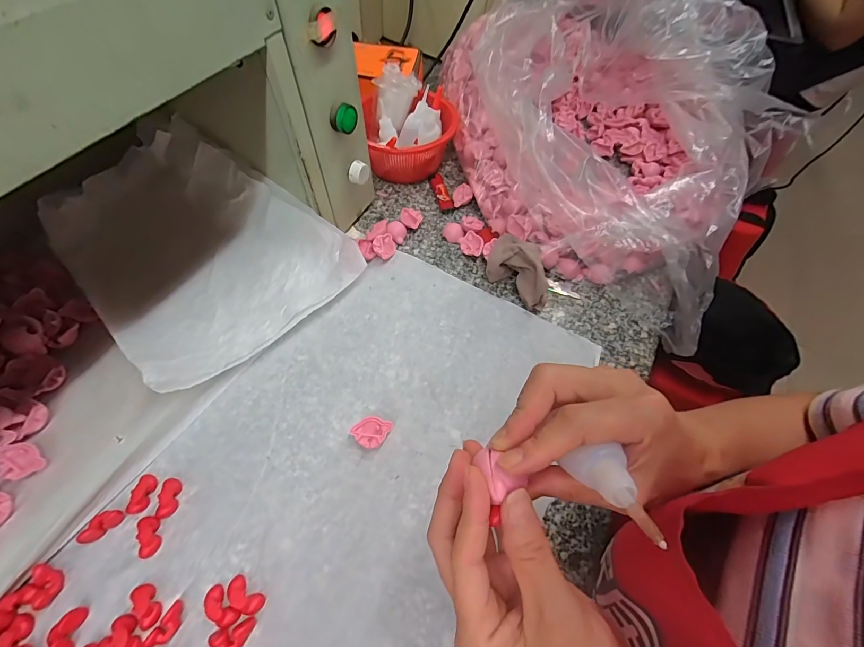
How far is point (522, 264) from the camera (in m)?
0.436
